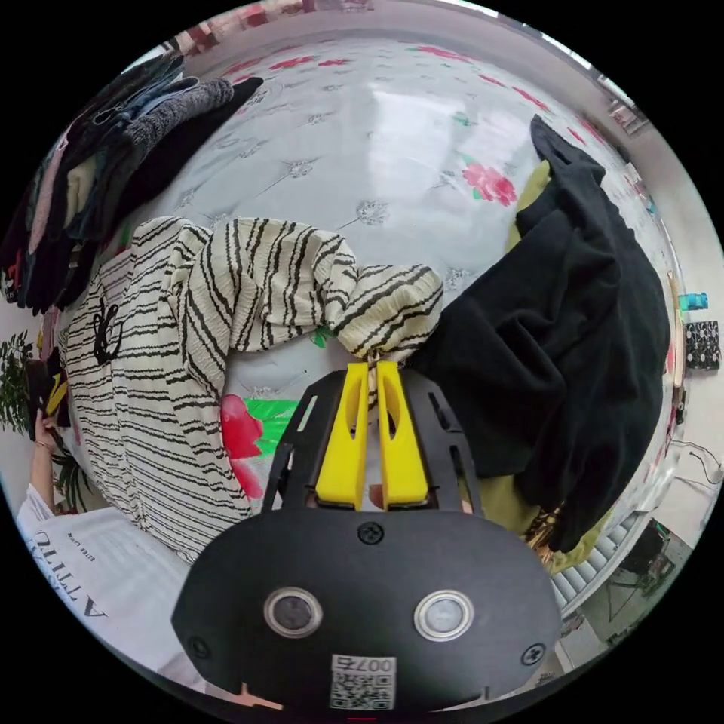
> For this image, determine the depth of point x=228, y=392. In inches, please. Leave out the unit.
7.2
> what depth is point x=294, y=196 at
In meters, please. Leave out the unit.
0.173
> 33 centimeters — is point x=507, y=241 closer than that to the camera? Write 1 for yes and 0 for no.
1
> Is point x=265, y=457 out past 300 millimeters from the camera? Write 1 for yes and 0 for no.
0
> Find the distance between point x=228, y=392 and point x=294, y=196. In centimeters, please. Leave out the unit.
21.4
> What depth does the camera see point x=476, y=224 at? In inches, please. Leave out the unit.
6.8
